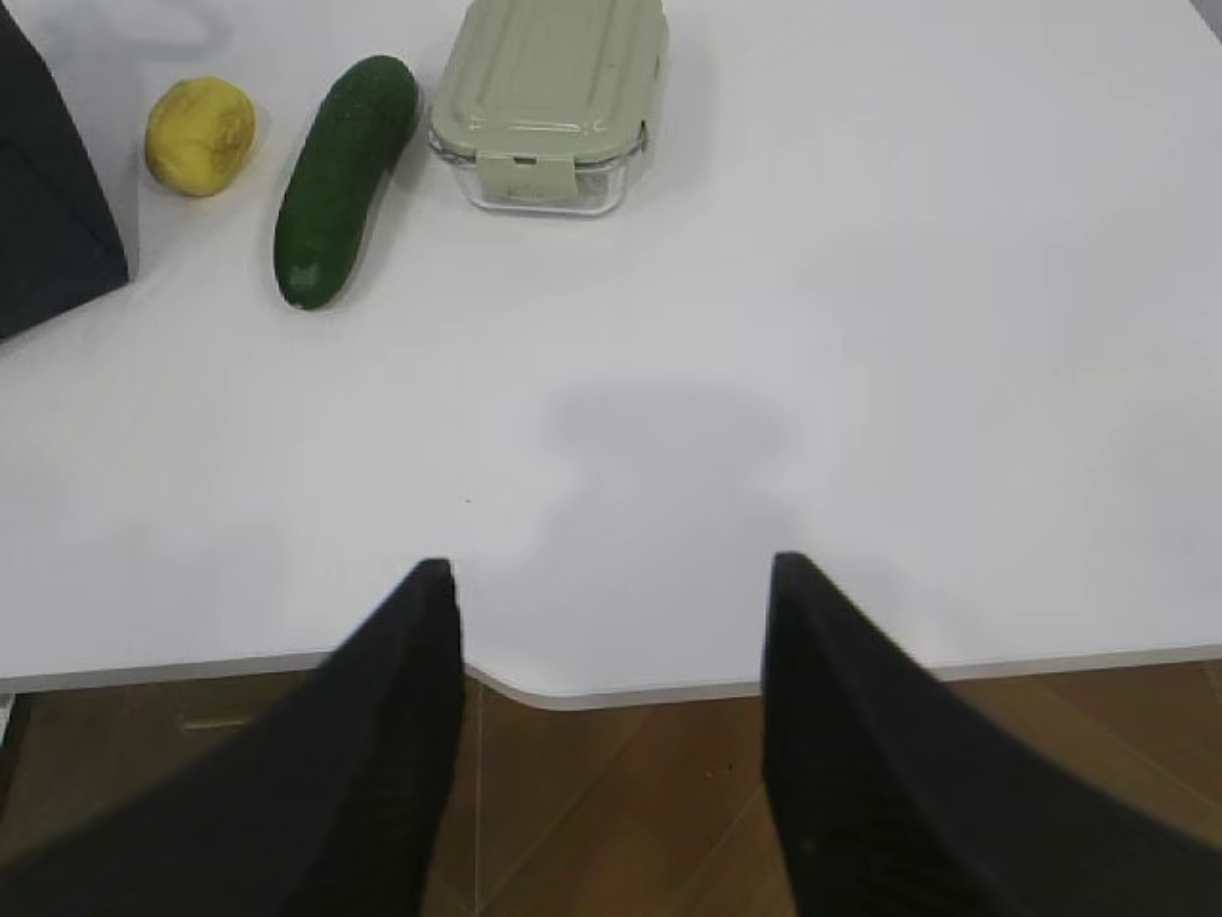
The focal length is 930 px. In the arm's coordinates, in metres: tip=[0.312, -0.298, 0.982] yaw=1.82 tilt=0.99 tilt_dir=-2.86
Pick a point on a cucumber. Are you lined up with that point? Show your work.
Cucumber: at (344, 178)
Where the gripper would land if it went straight down: (630, 862)
Offset right in the image ~ -0.129 m
Offset up in the image ~ 0.301 m
Image right, in the arm's axes = (cos(yaw), sin(yaw)) = (cos(1.82), sin(1.82)) = (-0.247, 0.969)
Image up, in the arm's axes = (-sin(yaw), cos(yaw)) = (-0.969, -0.247)
Move = offset right * image right + offset up * image up = -0.129 * (-0.247, 0.969) + 0.301 * (-0.969, -0.247) = (-0.260, -0.199) m
Goal = tip + move = (0.312, -0.298) + (-0.260, -0.199) = (0.052, -0.497) m
Length of the move = sqrt((-0.260)**2 + (-0.199)**2) = 0.327 m
Lined up (within 0.02 m)? 0.327 >= 0.02, so no
